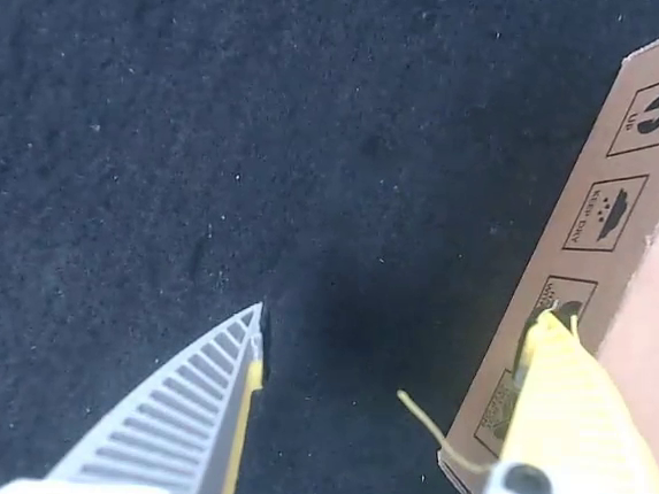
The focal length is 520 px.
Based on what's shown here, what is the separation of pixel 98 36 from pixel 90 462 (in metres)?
0.12

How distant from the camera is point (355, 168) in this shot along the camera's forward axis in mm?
161

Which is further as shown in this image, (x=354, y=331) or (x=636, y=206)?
(x=354, y=331)

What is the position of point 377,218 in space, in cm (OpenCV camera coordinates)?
(1.5, -0.9, 16.3)

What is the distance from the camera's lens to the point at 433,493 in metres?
0.17

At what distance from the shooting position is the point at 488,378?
159 millimetres

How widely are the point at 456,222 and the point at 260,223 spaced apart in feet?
0.20

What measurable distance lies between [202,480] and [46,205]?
103mm

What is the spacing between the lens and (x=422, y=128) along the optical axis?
164mm

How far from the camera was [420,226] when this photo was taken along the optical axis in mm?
165

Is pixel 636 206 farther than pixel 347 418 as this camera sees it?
No

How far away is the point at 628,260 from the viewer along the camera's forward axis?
0.13 metres

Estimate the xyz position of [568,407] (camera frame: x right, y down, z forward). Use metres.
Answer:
(0.042, 0.028, 0.093)

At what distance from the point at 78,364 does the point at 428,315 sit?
106 mm

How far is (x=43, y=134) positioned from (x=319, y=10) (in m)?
0.09

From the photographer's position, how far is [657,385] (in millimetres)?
179

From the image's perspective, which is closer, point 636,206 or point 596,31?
point 636,206

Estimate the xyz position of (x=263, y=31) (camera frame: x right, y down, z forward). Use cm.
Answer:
(-1.9, -6.4, 15.6)

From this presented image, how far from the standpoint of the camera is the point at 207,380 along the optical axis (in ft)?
0.33

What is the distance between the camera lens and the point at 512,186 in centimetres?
16.9
